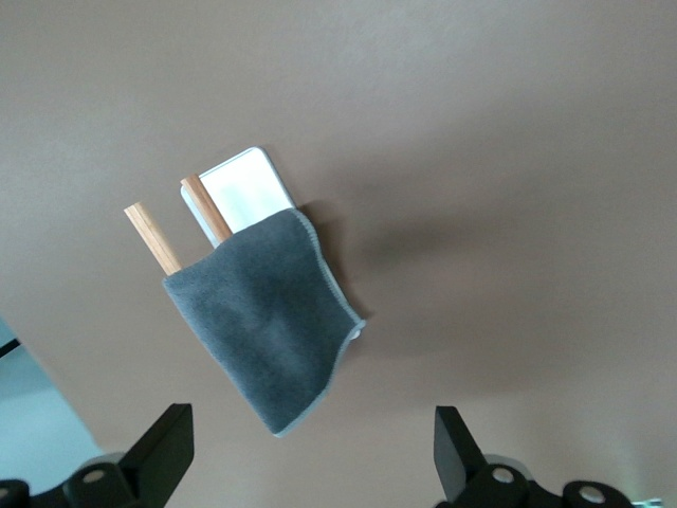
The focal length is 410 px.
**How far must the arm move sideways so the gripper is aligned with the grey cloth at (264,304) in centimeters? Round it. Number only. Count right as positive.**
-6

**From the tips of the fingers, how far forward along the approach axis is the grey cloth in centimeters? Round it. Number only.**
20

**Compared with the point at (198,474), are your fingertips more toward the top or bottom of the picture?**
top

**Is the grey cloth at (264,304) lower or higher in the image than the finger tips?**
higher

